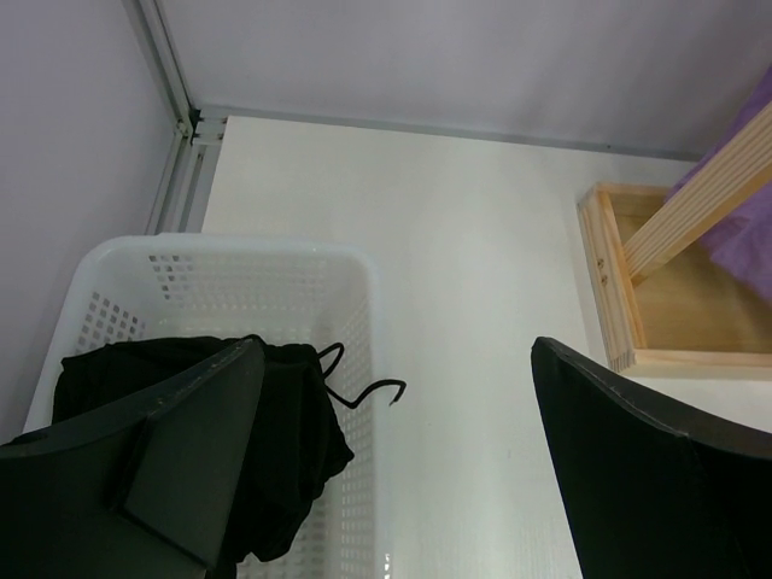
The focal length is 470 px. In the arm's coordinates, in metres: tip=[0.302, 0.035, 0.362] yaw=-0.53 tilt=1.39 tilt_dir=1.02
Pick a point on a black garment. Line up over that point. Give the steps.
Black garment: at (290, 446)
Going straight down, the gripper lands at: (360, 477)
Error right in the image ≈ -0.050 m
Error up in the image ≈ 0.007 m
Image right, in the arm's axes = (cos(yaw), sin(yaw)) = (cos(-0.53), sin(-0.53)) = (0.863, -0.506)
Image up, in the arm's axes = (-sin(yaw), cos(yaw)) = (0.506, 0.863)
Move = error right · image right + error up · image up = -0.050 · (0.863, -0.506) + 0.007 · (0.506, 0.863) = (-0.040, 0.031) m
New position = tip + move = (0.302, 0.035) + (-0.040, 0.031) = (0.262, 0.066) m
Length of the move = √((-0.040)² + 0.031²) = 0.051 m
Lined up already (within 0.02 m)? 0.051 ≥ 0.02, so no
